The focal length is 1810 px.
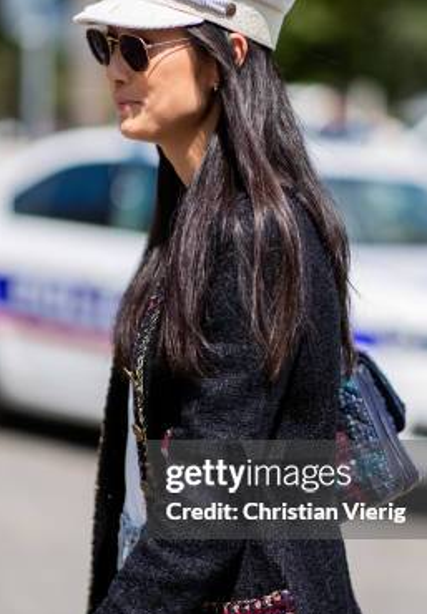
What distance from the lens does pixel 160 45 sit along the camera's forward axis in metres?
2.51

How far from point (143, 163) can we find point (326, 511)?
6365 mm

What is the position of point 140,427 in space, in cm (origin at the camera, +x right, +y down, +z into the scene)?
(-10, 17, 248)

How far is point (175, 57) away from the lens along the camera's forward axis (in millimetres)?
2510

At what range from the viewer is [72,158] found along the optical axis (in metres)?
9.15

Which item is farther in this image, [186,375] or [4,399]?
[4,399]

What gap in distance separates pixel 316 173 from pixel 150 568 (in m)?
0.61

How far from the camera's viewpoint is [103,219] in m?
8.78

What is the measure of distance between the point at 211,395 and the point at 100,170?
6.68 metres

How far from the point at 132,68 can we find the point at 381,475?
0.67m

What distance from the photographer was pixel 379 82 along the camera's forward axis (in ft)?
141

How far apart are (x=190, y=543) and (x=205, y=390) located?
7.7 inches

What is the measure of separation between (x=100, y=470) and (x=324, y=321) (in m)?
0.52

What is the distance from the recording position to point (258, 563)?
7.64 ft

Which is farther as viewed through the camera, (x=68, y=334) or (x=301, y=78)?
(x=301, y=78)

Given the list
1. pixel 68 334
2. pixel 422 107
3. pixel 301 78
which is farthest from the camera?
pixel 301 78

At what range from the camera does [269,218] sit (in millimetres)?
2386

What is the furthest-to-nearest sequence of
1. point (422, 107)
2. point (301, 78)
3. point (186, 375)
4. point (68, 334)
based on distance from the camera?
point (301, 78) → point (422, 107) → point (68, 334) → point (186, 375)

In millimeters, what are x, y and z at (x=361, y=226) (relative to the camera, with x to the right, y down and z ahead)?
(675, -368, 8262)

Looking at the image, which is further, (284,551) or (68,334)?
(68,334)

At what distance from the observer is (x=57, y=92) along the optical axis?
52.1 m

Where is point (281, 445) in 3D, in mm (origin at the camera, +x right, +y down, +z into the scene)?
(89, 182, 2376)

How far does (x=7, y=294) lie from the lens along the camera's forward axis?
29.6ft
